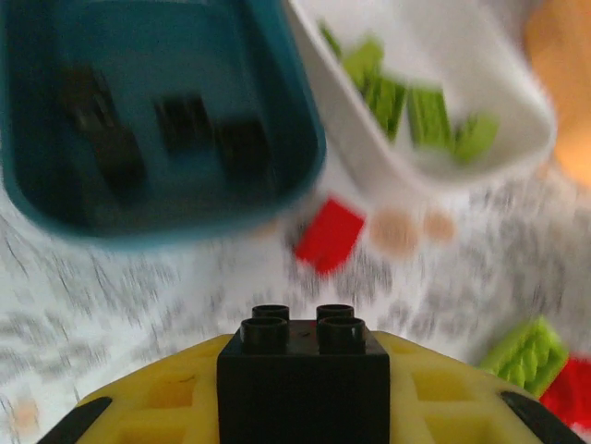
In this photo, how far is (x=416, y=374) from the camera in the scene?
0.071m

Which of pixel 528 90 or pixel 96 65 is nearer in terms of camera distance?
pixel 96 65

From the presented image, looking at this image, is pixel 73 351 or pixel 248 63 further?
pixel 248 63

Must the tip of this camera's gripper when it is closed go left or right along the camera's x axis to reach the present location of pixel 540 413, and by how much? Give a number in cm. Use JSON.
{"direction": "right", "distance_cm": 3.7}

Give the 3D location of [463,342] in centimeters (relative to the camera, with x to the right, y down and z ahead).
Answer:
(12.0, 8.8, 26.1)

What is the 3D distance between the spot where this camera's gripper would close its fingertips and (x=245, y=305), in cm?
14.6

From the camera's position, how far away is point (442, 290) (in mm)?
272

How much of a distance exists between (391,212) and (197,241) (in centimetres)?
14.9

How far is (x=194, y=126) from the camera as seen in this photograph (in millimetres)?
241

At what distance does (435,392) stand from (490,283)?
0.248 metres

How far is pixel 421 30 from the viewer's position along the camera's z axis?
347mm

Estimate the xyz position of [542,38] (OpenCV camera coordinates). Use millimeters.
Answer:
(256, -193, 373)

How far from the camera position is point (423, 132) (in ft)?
0.991

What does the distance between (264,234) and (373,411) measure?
0.194m

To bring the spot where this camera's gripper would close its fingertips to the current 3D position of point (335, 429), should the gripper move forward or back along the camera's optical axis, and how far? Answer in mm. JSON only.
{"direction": "back", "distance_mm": 29}

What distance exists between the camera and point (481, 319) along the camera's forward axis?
27.2cm

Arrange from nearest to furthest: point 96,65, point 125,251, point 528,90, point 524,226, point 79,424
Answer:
point 79,424, point 125,251, point 96,65, point 528,90, point 524,226

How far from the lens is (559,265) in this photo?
0.308m

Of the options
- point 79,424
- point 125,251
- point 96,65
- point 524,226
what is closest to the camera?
point 79,424

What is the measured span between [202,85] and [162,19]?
70 millimetres

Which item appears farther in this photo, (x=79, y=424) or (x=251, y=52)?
(x=251, y=52)

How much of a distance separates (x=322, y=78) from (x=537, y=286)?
0.793 ft

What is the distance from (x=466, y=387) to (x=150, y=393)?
5.9 cm

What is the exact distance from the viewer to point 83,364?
201mm

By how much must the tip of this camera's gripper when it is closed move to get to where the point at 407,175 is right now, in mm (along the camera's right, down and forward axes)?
(65, -63, 126)

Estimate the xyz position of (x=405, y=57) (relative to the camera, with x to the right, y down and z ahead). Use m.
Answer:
(0.104, -0.159, 0.346)

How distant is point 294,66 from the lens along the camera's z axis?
228 mm
